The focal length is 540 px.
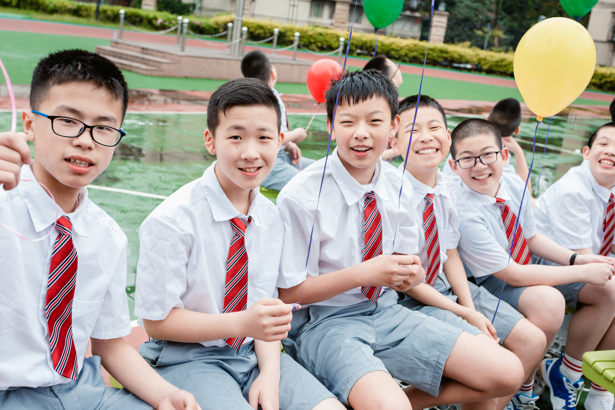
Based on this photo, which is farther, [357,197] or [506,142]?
[506,142]

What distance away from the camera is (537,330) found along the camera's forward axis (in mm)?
2319

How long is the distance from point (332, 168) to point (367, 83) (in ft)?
1.20

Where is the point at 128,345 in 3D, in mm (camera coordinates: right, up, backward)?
(-552, -434, -1659)

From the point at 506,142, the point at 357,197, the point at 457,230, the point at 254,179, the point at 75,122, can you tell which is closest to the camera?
the point at 75,122

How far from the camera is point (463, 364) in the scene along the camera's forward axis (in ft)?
6.43

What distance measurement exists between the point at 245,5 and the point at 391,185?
3086 cm

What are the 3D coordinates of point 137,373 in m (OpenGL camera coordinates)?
(-0.50, -0.50, -1.60)

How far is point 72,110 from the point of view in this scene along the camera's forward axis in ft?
4.81

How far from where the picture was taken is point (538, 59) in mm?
2488

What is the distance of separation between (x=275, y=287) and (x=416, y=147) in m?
0.97

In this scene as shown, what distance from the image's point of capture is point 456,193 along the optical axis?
8.66 ft

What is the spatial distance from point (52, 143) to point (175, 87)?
9.66m

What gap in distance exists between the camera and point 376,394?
1.74 meters

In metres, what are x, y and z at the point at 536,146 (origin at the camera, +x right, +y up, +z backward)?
(4.07, 1.04, -9.52)

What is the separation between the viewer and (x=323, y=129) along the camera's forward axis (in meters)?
8.98

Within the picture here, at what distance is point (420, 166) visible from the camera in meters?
2.42

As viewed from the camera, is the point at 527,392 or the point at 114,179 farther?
the point at 114,179

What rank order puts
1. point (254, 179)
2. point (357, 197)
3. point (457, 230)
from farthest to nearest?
point (457, 230) > point (357, 197) > point (254, 179)

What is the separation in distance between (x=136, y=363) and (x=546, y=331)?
5.90 ft

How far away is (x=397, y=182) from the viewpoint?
2340 millimetres

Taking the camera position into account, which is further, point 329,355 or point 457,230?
point 457,230

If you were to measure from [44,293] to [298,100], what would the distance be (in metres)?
10.0
